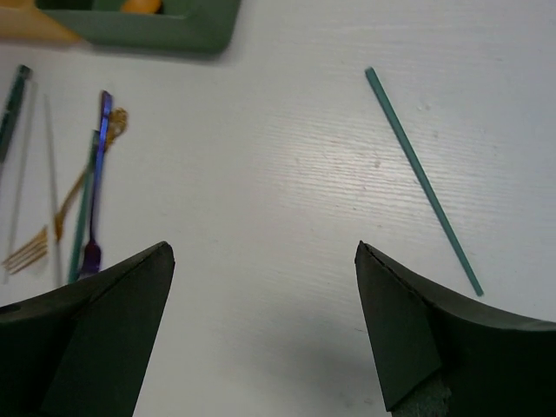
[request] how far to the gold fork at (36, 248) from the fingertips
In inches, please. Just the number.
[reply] 13.4
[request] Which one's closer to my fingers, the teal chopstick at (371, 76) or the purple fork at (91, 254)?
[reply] teal chopstick
